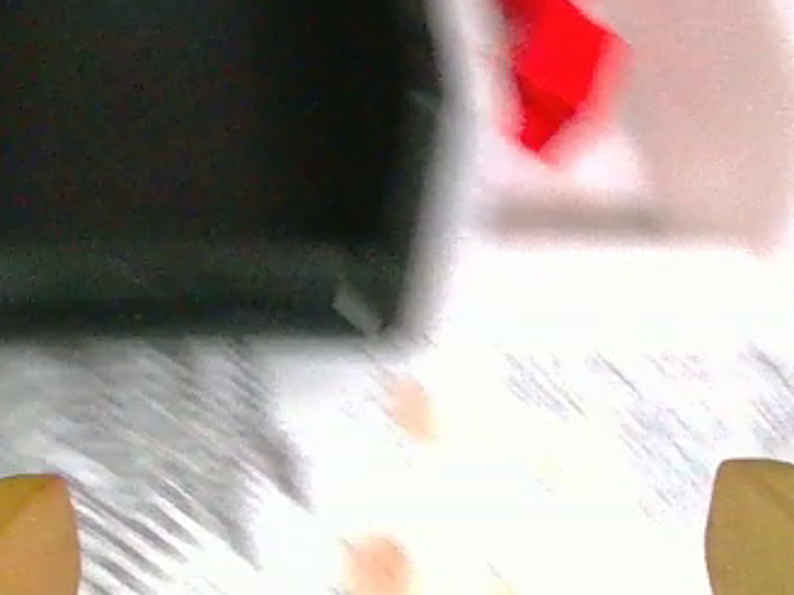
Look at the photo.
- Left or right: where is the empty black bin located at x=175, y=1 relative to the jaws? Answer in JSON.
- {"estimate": "left"}
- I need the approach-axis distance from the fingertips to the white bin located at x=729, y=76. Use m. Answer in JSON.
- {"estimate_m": 0.209}
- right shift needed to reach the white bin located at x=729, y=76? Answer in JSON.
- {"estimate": true}
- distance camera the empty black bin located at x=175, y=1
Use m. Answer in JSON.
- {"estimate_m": 0.300}
